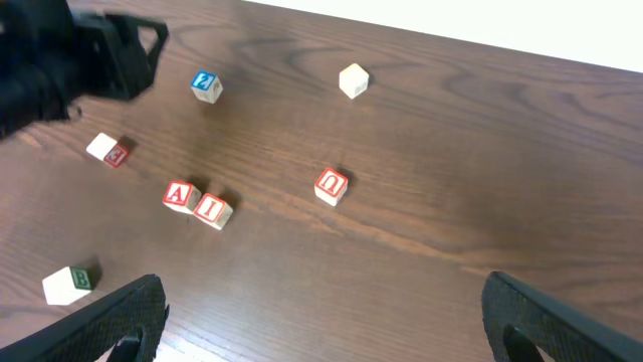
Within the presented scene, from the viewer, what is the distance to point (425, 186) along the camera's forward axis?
0.418m

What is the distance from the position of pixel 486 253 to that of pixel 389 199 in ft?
0.424

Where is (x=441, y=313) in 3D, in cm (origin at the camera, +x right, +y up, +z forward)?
(13.7, -14.9, 36.0)

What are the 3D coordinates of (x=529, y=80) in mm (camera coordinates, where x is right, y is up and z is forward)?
(311, 144, 475)

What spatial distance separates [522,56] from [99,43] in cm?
54.4

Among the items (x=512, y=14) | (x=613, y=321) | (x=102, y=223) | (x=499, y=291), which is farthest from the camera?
(x=512, y=14)

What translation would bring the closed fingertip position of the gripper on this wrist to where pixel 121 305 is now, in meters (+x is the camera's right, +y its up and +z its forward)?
(-0.049, 0.004, -0.015)

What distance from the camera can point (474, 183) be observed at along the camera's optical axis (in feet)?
1.367

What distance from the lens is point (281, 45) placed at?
519 millimetres

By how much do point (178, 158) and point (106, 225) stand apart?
0.403ft

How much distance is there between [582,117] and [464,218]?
0.234 meters

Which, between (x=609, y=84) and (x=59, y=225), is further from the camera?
(x=609, y=84)

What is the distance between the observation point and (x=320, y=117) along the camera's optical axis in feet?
1.525

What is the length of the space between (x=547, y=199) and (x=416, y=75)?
242 millimetres

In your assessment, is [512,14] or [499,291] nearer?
[499,291]

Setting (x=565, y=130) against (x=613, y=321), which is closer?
(x=613, y=321)

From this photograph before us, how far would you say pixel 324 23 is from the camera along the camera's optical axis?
0.534 meters

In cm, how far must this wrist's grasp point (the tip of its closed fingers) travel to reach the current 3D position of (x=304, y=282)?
29.7

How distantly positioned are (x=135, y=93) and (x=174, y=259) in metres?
0.209

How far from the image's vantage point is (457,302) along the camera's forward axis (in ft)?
1.193

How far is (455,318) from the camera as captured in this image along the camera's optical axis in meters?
0.357

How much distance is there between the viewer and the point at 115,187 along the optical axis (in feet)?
1.429

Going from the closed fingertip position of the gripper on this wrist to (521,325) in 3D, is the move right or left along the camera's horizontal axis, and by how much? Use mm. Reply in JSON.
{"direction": "right", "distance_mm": 46}

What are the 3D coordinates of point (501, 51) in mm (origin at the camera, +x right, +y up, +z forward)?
(282, 196, 497)

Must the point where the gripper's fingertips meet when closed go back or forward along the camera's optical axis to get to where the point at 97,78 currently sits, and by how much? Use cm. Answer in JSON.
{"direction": "forward", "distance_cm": 17.2}

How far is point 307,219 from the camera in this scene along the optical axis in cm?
40.8

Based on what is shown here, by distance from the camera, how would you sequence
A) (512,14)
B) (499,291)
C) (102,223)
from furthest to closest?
1. (512,14)
2. (102,223)
3. (499,291)
